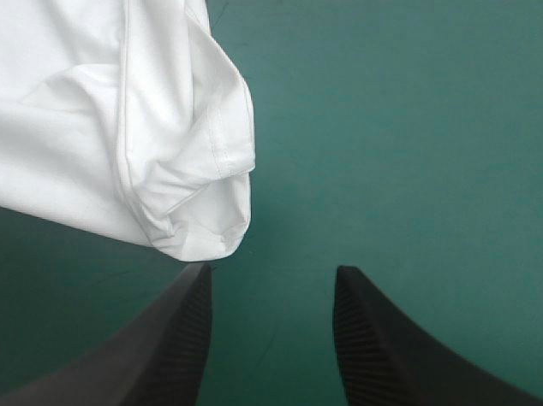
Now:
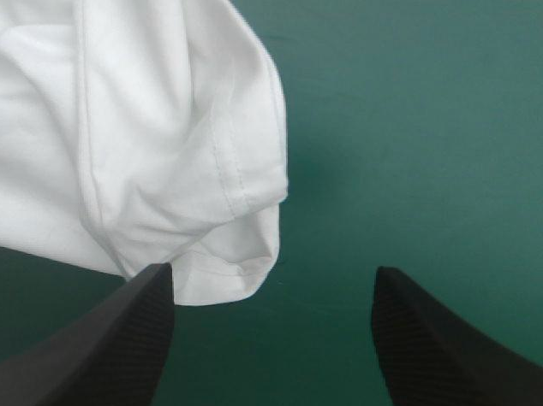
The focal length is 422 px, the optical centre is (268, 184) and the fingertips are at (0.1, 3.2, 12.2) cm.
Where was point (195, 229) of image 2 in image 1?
[195, 183]
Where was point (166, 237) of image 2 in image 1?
[175, 189]
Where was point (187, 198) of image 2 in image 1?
[191, 161]
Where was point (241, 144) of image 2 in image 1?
[226, 127]
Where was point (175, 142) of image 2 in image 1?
[180, 138]
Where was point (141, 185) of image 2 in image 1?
[159, 159]
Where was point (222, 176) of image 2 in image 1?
[213, 148]
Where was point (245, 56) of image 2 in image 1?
[228, 78]
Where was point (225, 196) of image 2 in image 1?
[215, 161]
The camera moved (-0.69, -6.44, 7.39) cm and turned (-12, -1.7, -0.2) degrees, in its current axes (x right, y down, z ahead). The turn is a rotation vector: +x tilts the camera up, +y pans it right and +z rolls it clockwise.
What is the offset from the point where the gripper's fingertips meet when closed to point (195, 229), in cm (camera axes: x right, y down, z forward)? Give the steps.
Same point in image 1: (195, 183)
Lens distortion: small
Without the rotation = (195, 183) rotated by (12, 1.7, 0.2) degrees = (207, 93)
Shift in y = 93 - 229 = -136 px
Pixels from centre = 93 - 184 = -91 px
Depth = (focal length * move down - pixels from centre * move ahead) / shift = (422 * (-6.44) - (-91) * 7.39) / (-136) = (-2717.68 - (-672.49)) / (-136) = -2045.19 / (-136) = 15.0 cm
Right of the camera = (x - centre x) * depth / focal length = (195 - 268) * 15.0 / 422 = -2.6 cm
Down from the camera = (y - centre y) * depth / focal length = (229 - 184) * 15.0 / 422 = 1.6 cm
From the fingertips = (right, down, depth) - fingertips = (-2.6, 1.6, 15.0) - (0.1, 3.2, 12.2) = (-2.7, -1.6, 2.8) cm
Between the fingers? no
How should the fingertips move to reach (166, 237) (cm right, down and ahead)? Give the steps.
Same point in image 1: (175, 189)
Lens distortion: small
Without the rotation = (175, 189) rotated by (12, 1.7, 0.2) degrees = (187, 99)
Shift in y = 99 - 237 = -138 px
Pixels from centre = 99 - 184 = -85 px
Depth = (focal length * move down - pixels from centre * move ahead) / shift = (422 * (-6.44) - (-85) * 7.39) / (-138) = (-2717.68 - (-628.15)) / (-138) = -2089.53 / (-138) = 15.1 cm
Right of the camera = (x - centre x) * depth / focal length = (166 - 268) * 15.1 / 422 = -3.6 cm
Down from the camera = (y - centre y) * depth / focal length = (237 - 184) * 15.1 / 422 = 1.9 cm
From the fingertips = (right, down, depth) - fingertips = (-3.6, 1.9, 15.1) - (0.1, 3.2, 12.2) = (-3.7, -1.3, 2.9) cm
Between the fingers? no
